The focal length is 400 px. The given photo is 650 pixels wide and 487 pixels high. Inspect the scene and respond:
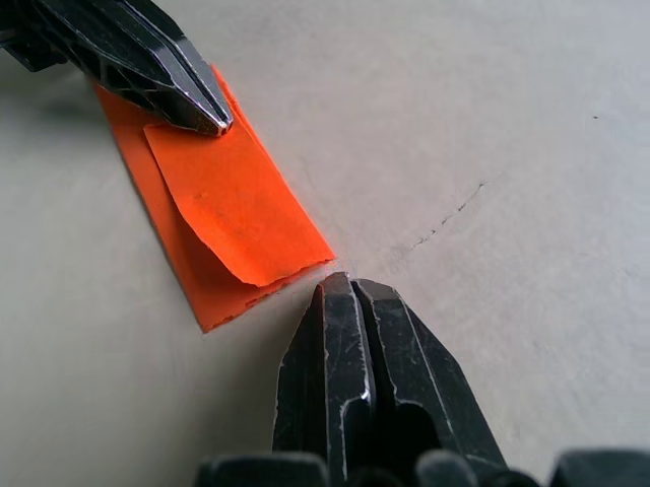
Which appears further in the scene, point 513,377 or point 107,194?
point 107,194

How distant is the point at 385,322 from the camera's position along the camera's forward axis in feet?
0.238

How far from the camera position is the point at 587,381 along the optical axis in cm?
9.4

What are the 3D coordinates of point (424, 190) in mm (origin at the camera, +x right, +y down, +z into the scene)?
(30, -16, 123)

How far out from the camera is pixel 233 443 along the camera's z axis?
0.091m

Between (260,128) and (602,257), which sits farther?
(260,128)

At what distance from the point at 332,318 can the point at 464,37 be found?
0.440 feet

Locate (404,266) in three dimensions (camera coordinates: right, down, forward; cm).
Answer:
(2.2, 0.7, 11.2)

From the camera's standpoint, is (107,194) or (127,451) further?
(107,194)

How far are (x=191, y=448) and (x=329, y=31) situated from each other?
154mm

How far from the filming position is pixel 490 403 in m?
0.093

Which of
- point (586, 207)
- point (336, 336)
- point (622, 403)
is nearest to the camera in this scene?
point (336, 336)

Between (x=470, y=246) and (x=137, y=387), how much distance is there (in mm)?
97

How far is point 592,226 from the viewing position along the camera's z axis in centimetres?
11.3

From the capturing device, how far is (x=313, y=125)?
139 mm

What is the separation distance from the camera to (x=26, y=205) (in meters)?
0.131

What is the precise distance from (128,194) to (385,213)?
85 mm

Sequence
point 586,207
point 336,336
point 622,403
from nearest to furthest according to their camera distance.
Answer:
1. point 336,336
2. point 622,403
3. point 586,207

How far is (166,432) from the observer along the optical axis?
9.4 cm

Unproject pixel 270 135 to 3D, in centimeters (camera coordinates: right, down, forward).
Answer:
(-1.9, -3.7, 13.9)

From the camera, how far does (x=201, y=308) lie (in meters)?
0.108

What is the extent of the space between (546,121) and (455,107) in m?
0.030

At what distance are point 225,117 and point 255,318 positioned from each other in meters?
0.068
